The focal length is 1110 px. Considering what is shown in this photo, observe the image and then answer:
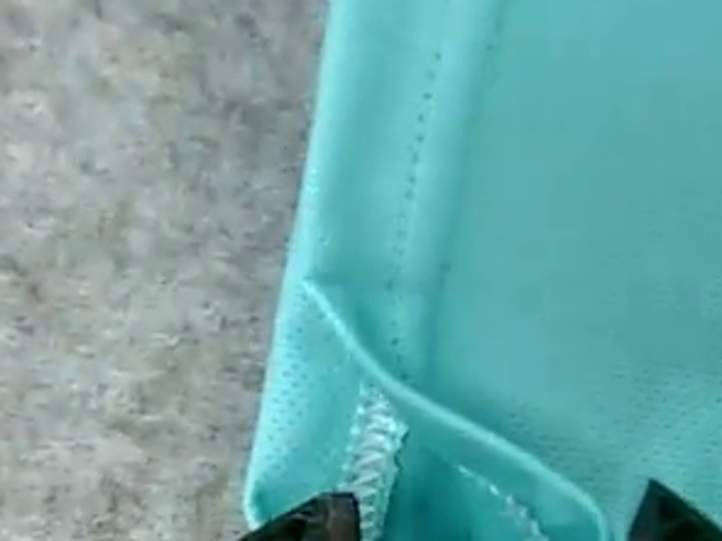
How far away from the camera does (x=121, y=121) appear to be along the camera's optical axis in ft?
0.435

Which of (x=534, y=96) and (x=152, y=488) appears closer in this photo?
(x=534, y=96)

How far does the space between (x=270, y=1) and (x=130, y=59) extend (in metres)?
0.017

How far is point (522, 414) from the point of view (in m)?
0.138

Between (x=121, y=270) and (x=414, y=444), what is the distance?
0.042 metres

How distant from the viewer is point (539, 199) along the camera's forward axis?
0.424 ft

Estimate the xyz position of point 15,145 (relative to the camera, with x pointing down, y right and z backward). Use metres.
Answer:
(-0.015, -0.041, -0.135)

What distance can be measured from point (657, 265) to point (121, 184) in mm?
64

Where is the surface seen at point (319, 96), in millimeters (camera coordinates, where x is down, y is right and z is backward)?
(-19, -5, -124)

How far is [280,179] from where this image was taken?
135 millimetres

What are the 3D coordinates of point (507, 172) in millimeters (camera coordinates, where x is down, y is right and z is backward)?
(-11, 17, -128)

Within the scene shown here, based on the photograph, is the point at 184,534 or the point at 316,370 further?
the point at 184,534

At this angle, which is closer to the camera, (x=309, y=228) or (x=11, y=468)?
(x=309, y=228)

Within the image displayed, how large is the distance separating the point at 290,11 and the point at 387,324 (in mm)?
37

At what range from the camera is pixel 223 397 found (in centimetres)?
14.6

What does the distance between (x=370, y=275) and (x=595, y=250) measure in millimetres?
27

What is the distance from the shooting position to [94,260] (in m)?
0.139

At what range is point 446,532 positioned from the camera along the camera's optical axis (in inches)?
5.54

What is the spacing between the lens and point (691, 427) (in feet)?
0.448

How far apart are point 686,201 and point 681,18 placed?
2.0 centimetres

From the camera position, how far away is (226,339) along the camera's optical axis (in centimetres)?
14.3
